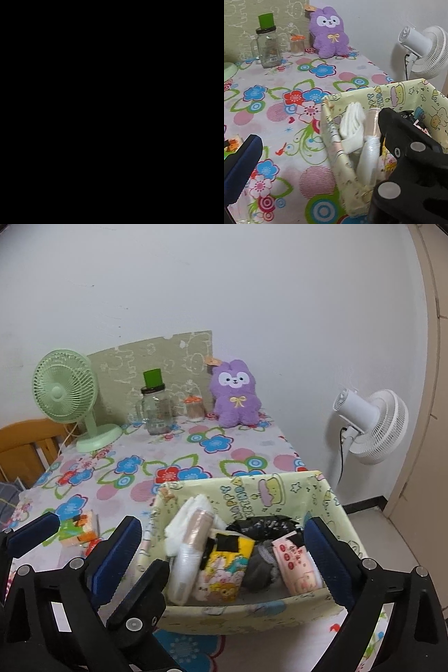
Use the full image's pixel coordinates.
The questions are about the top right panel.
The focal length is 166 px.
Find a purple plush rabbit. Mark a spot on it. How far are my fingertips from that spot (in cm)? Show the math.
Where the fingertips would meet: pixel (329, 131), depth: about 13.1 cm
Purple plush rabbit: pixel (328, 35), depth: about 57.5 cm
Forward = object depth - fingertip depth = 57.5 - 13.1 = 44.4 cm
Right of the fingertips: about -0.6 cm
Down from the fingertips: about -22.7 cm
Straight-line distance = sqrt(forward^2 + right^2 + down^2) = sqrt(44.4^2 + (-0.6)^2 + (-22.7)^2) = 49.9 cm
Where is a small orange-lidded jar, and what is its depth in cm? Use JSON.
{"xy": [297, 44], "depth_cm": 60.5}
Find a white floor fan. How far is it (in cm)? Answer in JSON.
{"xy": [425, 51], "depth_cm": 67.4}
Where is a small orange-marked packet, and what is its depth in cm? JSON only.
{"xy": [229, 146], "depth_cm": 24.1}
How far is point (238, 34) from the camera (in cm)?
57.9
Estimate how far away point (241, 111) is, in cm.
35.9
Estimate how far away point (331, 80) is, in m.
0.462
